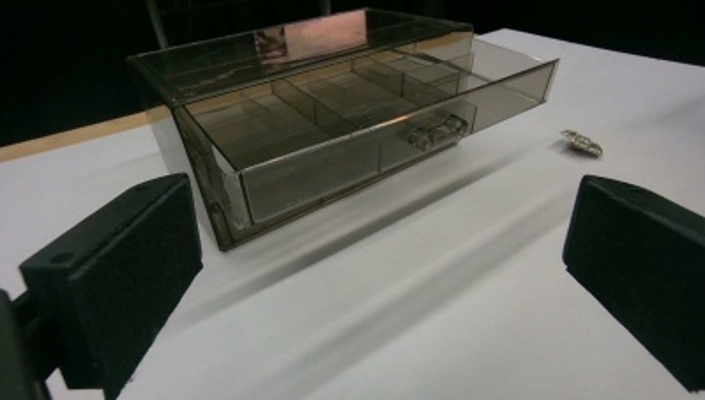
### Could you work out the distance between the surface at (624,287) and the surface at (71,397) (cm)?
23

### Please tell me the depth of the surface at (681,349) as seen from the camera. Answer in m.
0.07

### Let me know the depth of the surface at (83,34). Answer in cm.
181

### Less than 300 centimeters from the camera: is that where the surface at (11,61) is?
yep

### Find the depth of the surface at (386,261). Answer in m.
0.25

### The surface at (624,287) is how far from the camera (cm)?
8

